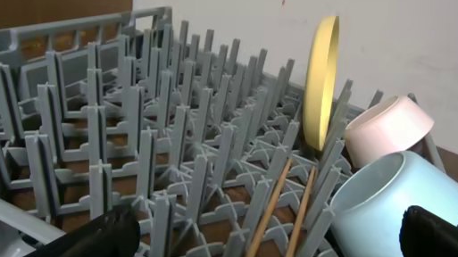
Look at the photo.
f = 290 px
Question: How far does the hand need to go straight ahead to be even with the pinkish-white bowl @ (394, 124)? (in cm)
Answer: 23.3cm

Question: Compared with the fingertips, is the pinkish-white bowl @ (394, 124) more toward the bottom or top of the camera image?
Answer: Top

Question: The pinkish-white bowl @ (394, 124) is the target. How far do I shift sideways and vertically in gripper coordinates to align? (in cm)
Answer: Right by 15.0cm and down by 8.2cm

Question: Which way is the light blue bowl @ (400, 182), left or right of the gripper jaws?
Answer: Right

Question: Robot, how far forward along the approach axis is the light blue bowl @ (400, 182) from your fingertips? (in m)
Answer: 0.106m

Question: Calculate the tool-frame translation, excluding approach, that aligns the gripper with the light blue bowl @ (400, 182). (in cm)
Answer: Right by 10.2cm and down by 6.7cm

